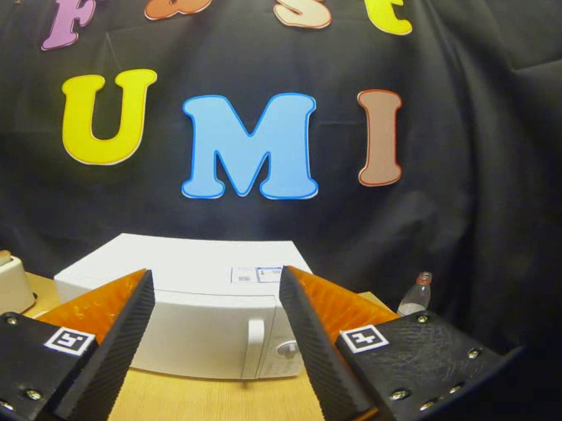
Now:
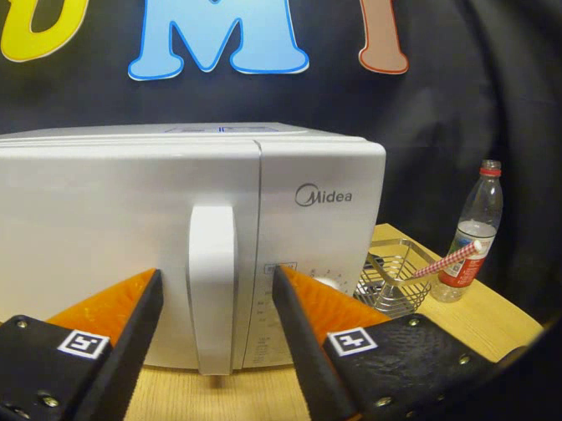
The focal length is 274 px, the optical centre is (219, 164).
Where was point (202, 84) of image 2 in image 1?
[238, 202]
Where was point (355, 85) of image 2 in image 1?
[353, 196]
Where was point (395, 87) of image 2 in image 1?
[387, 192]
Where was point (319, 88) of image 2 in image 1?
[325, 202]
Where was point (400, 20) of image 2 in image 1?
[400, 131]
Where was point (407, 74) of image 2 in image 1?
[399, 182]
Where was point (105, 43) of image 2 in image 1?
[160, 158]
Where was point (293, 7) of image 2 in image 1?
[312, 140]
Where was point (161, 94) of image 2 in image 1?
[207, 208]
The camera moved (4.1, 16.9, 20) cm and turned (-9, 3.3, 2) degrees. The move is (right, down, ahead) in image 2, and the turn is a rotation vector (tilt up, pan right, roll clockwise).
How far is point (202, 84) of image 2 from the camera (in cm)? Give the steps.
In image 1: (238, 202)
Lens distortion: too large to triangulate
Estimated depth ≈ 47.1 cm
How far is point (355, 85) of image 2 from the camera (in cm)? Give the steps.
In image 1: (353, 196)
Lens distortion: too large to triangulate
Estimated depth ≈ 47.3 cm
